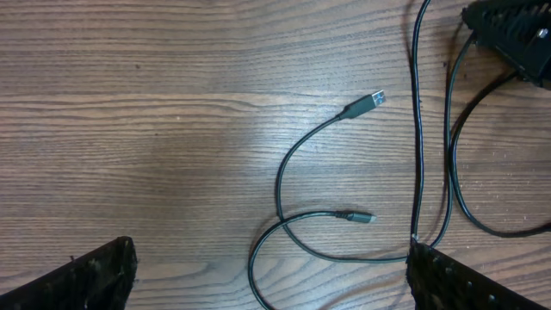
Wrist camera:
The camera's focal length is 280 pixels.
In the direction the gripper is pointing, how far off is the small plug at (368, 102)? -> approx. 19.4cm
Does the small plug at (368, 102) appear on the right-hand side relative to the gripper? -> yes
